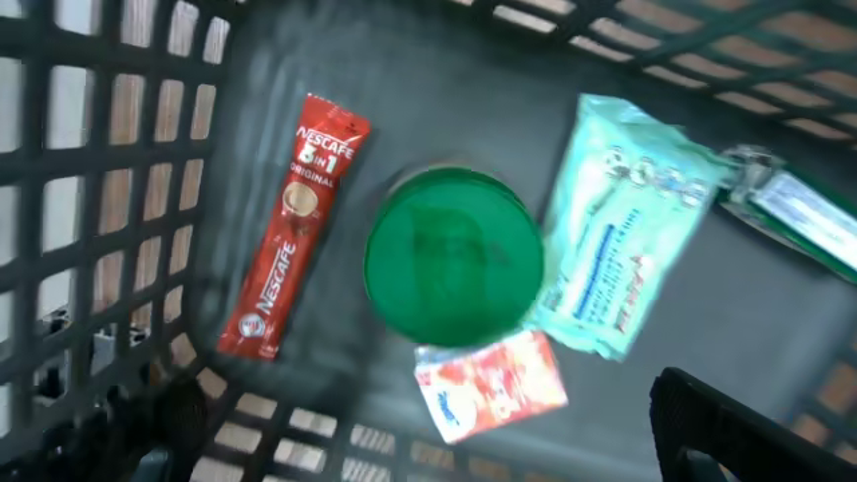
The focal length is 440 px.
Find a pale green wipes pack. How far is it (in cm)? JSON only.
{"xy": [620, 240], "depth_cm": 22.8}
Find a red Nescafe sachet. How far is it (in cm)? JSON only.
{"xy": [292, 220], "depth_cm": 23.9}
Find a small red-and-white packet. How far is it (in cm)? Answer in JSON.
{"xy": [489, 386], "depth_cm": 25.2}
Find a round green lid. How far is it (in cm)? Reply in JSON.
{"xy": [454, 255], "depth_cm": 16.6}
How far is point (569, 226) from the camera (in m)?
0.228
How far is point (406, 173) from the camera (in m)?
0.245
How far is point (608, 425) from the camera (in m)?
0.280
